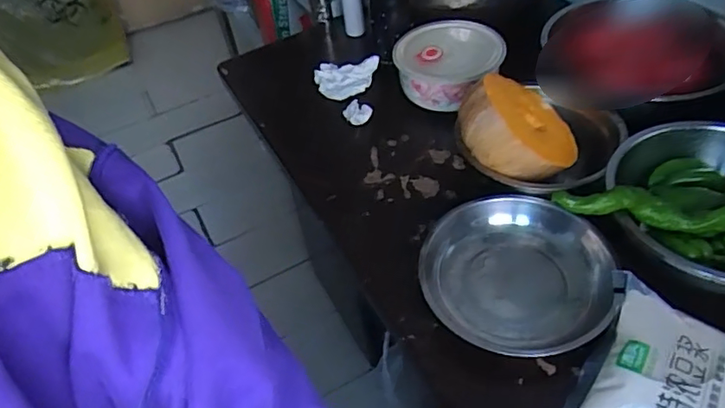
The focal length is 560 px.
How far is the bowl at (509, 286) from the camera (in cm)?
57.9
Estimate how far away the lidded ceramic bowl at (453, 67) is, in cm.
80.7
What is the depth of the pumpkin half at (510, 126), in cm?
66.4
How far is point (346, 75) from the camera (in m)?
0.84
